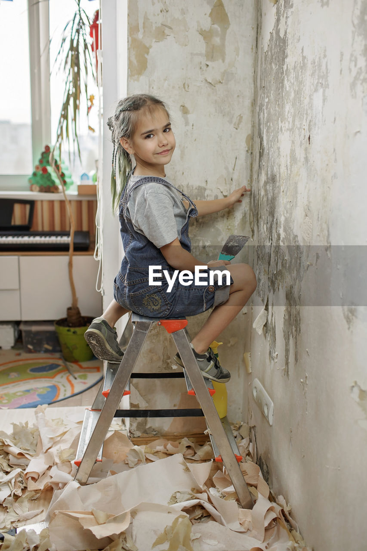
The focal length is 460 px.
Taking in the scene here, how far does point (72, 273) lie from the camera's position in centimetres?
283

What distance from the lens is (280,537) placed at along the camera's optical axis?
129 centimetres

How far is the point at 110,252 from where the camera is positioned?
2004mm

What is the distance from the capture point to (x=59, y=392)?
237 cm

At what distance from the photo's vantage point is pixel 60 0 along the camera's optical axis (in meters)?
3.09

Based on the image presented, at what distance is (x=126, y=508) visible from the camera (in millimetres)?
1367

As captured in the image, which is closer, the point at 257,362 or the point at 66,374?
the point at 257,362

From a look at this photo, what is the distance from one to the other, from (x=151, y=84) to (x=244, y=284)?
798 mm

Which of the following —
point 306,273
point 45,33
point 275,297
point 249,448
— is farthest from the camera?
point 45,33

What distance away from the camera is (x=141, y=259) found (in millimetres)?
1396

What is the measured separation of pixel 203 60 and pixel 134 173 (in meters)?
0.53

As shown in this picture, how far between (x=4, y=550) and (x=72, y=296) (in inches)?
69.9

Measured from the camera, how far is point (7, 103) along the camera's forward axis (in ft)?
10.6

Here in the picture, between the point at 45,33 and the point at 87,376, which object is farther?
the point at 45,33

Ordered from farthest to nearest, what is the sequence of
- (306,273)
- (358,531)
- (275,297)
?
(275,297) > (306,273) > (358,531)

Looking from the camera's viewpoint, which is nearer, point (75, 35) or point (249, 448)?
point (249, 448)

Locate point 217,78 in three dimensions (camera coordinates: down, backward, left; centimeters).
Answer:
(-70, -166, -12)

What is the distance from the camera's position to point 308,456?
3.93ft

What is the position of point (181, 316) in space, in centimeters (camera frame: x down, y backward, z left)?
(13, -141, 1)

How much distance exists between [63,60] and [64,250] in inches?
45.5

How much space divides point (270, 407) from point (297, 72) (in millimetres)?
1005

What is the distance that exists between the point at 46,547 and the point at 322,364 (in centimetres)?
89

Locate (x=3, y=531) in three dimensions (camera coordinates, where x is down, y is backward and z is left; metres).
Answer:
(0.75, -1.35, 0.53)
